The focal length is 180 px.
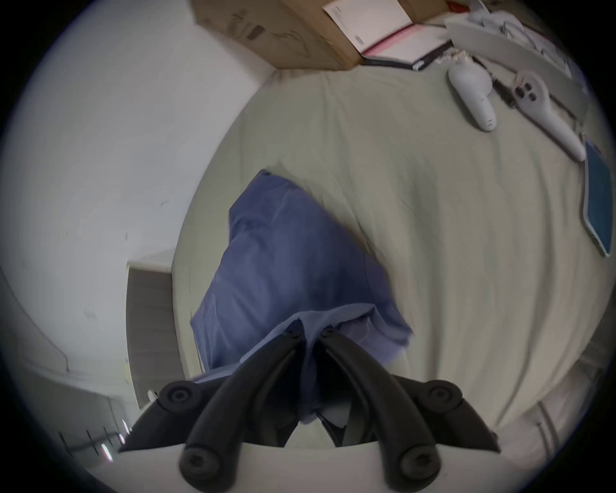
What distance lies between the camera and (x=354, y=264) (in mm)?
186

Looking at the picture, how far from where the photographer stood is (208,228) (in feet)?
1.848

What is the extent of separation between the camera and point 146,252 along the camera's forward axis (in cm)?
97.6

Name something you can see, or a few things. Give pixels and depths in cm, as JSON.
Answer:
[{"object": "cloth", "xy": [284, 259], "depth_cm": 23.8}]

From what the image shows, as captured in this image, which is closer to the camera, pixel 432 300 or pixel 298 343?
pixel 298 343

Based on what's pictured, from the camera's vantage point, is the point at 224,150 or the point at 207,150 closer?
the point at 224,150

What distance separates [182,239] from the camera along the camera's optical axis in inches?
35.88

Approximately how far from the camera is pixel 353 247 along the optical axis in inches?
7.67

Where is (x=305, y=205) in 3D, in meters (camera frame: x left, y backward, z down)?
(0.003, -0.243, -0.056)

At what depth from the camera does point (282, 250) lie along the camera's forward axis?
243 millimetres

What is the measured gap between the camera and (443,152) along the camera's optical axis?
150 millimetres

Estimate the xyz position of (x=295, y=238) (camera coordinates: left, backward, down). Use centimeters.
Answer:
(1.7, -23.2, -1.1)

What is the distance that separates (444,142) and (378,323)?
21.3cm

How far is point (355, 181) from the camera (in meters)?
0.222

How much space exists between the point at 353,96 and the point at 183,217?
44.36 inches

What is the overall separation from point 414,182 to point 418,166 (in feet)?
0.072

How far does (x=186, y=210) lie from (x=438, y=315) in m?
1.224

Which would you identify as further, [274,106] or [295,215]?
[274,106]
